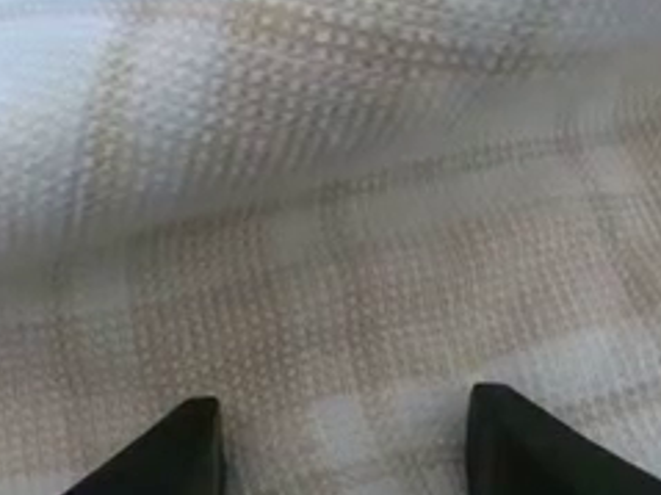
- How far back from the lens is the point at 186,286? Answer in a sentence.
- Seen from the camera, the point at 186,286 lies at a depth of 11.4cm.
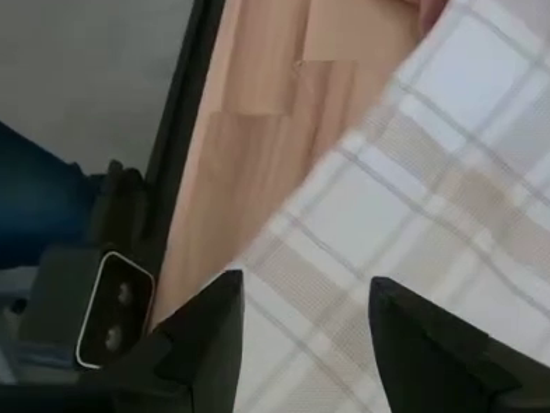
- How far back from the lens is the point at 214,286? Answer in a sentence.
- Seen from the camera, the point at 214,286 lies at a depth of 9.6cm.
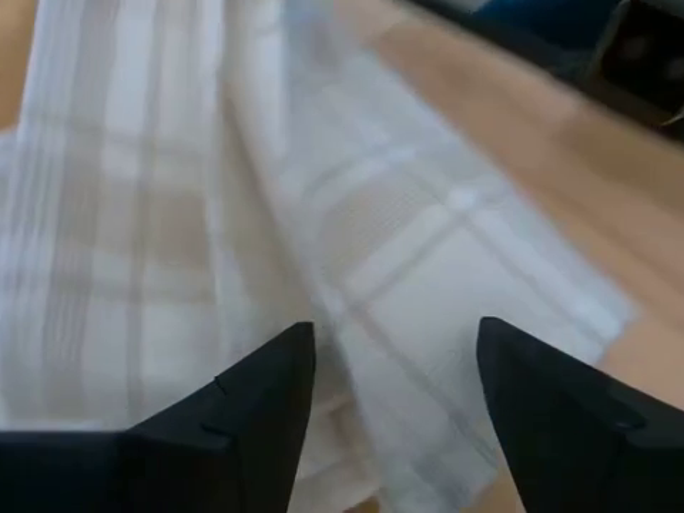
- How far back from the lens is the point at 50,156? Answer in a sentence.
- Seen from the camera, the point at 50,156 lies at a depth of 13.8cm.
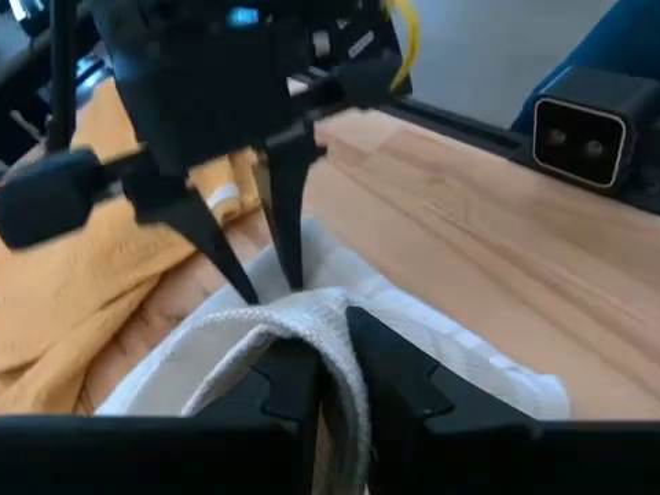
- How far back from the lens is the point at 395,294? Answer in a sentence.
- Seen from the camera, the point at 395,294 lies at a depth of 24.4cm.
